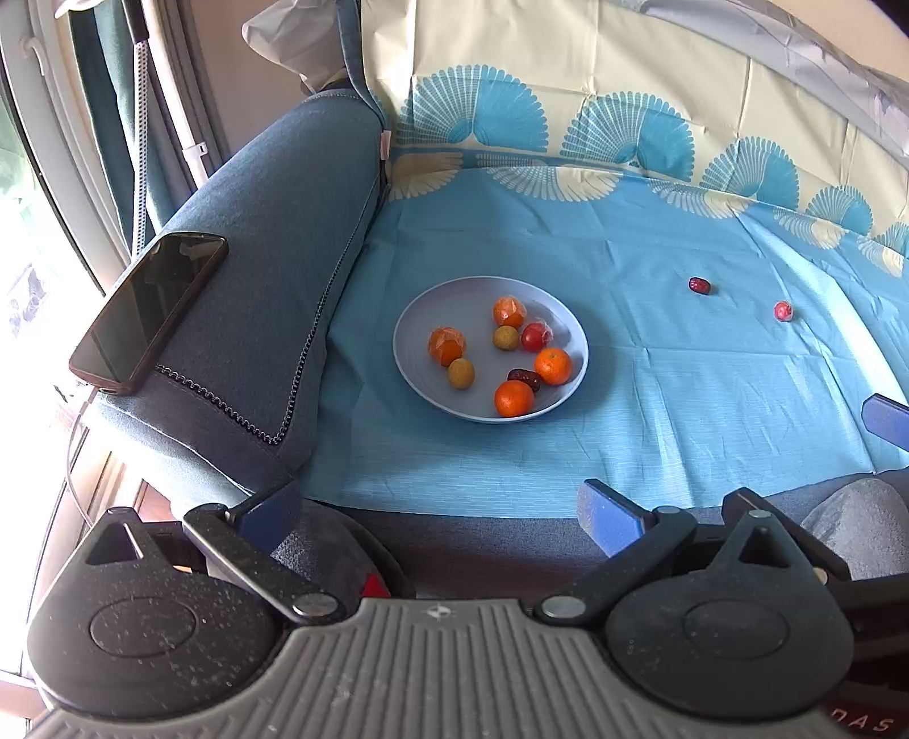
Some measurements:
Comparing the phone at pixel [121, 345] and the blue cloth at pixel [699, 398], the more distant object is the blue cloth.
